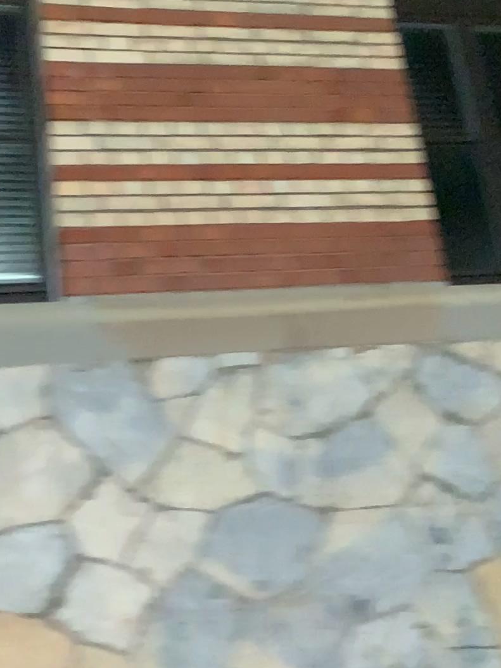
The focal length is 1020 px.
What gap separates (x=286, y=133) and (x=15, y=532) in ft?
6.74

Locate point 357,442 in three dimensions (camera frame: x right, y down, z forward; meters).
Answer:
(0.42, 0.42, 4.05)

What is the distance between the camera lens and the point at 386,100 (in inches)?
184

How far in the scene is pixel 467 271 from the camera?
479 cm

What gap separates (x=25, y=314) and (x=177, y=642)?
4.32 feet

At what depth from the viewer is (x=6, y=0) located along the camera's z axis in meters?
4.63

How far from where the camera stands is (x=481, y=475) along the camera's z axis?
4.15m

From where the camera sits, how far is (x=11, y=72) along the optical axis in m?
4.57

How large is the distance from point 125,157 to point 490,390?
1821 millimetres

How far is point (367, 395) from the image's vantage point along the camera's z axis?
162 inches

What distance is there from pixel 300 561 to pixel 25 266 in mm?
1715

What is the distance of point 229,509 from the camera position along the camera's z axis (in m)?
3.85

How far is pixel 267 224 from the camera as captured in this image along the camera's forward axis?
4.34 m

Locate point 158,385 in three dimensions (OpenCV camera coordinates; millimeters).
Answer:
(-350, 193, 3893)

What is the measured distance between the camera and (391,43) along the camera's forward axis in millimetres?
4764

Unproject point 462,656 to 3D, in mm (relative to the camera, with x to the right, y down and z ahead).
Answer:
(784, 1185, 3910)
